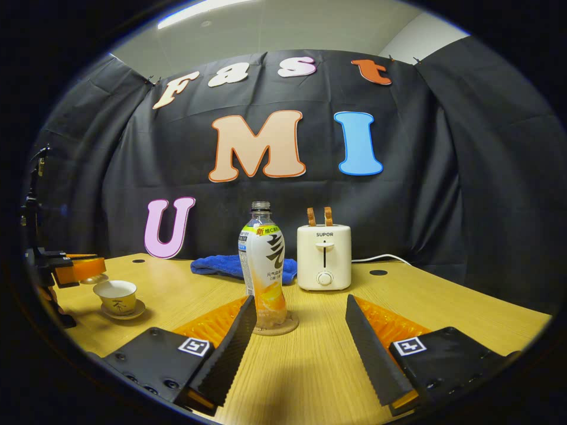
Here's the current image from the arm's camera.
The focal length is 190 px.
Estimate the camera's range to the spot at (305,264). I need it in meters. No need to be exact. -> It's 0.40 meters away.
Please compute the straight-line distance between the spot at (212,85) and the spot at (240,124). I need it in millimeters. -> Estimated: 395 millimeters.
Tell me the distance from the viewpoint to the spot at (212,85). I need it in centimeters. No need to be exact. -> About 71 centimeters from the camera.
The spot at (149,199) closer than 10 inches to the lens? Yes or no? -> no
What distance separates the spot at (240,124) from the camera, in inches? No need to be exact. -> That's 26 inches.
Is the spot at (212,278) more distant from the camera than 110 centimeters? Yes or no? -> no
